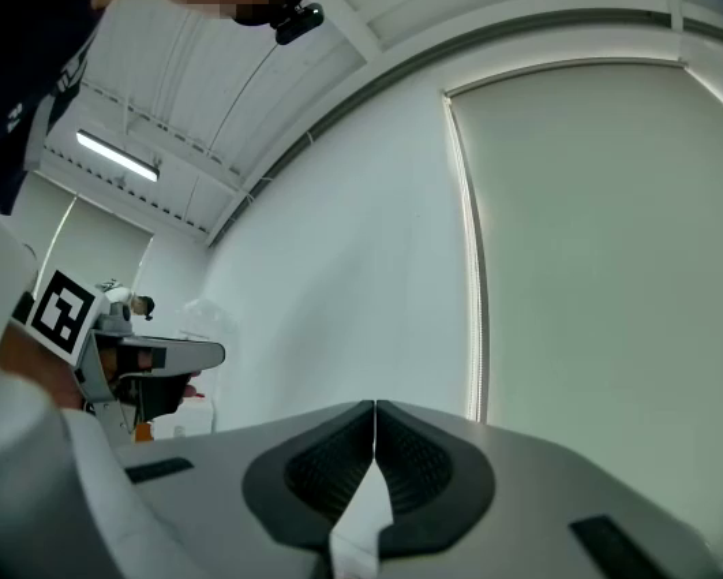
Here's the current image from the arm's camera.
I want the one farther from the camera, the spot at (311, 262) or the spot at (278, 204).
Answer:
The spot at (278, 204)
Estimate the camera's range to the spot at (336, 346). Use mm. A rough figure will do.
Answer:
469 mm
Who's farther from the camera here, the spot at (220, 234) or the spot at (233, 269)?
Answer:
The spot at (220, 234)
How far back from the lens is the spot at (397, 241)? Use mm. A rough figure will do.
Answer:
465 mm
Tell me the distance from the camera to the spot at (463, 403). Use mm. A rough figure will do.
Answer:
315 mm
